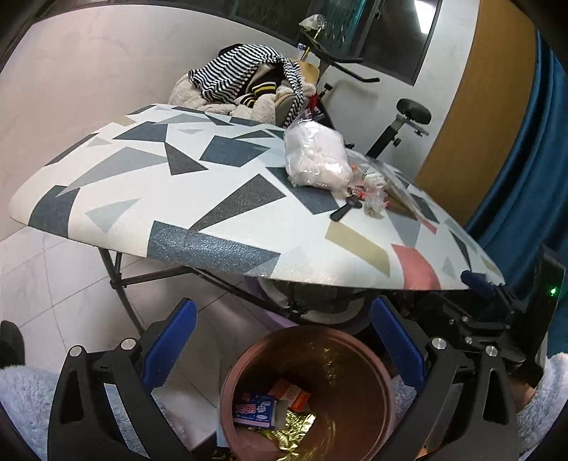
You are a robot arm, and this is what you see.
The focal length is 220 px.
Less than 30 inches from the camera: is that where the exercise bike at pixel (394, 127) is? No
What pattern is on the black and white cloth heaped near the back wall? Stripes
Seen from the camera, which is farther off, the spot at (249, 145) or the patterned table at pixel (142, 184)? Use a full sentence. Out of the spot at (249, 145) and the patterned table at pixel (142, 184), the one further from the camera is the spot at (249, 145).
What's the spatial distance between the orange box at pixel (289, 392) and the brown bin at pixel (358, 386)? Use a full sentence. In the real scene, the orange box at pixel (289, 392) and the brown bin at pixel (358, 386) are separated by 6.7 inches, point to point.
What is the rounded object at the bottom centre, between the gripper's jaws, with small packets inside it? A brown bowl
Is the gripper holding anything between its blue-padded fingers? No, the gripper's fingers are open and not holding anything.
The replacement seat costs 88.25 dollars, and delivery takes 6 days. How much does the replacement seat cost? The replacement seat costs 88.25 dollars.
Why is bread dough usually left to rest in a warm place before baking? Resting in the warmth lets the yeast make gas, so the dough rises.
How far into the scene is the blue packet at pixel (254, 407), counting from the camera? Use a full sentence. The z-distance from the camera to the blue packet at pixel (254, 407) is 13.5 inches.
